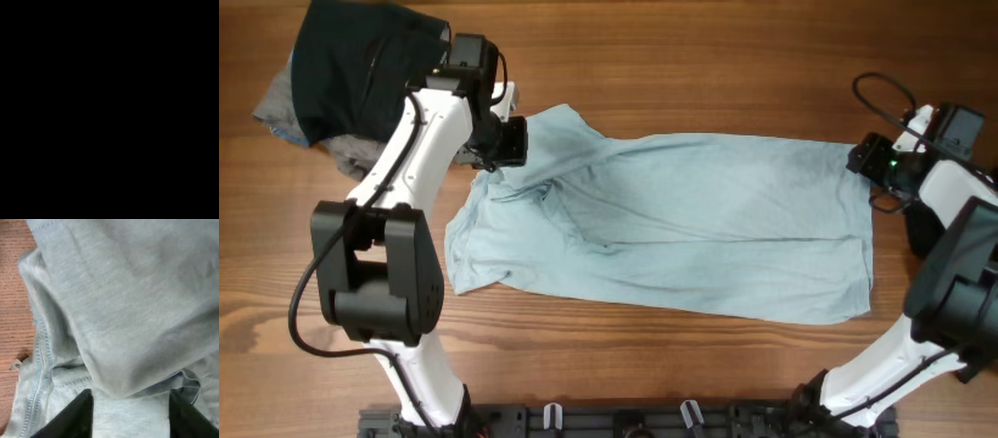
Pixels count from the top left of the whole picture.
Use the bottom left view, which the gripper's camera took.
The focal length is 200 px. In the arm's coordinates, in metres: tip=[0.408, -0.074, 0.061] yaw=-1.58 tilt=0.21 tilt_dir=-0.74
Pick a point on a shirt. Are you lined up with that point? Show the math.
Shirt: pixel (181, 292)
Going straight down, the gripper lands at: (119, 348)
Error right in the image ≈ 0.046 m
Error up in the image ≈ 0.043 m
Image right, in the arm's axes = (cos(yaw), sin(yaw)) = (cos(-1.58), sin(-1.58)) = (-0.009, -1.000)
Image up, in the arm's axes = (-sin(yaw), cos(yaw)) = (1.000, -0.009)
Move = error right · image right + error up · image up = 0.046 · (-0.009, -1.000) + 0.043 · (1.000, -0.009) = (0.043, -0.046) m
Target = tip + move = (0.408, -0.074) + (0.043, -0.046) = (0.451, -0.120) m
Distance to move = √(0.043² + (-0.046)²) = 0.063 m
Lined up (within 0.02 m)? 0.063 ≥ 0.02, so no
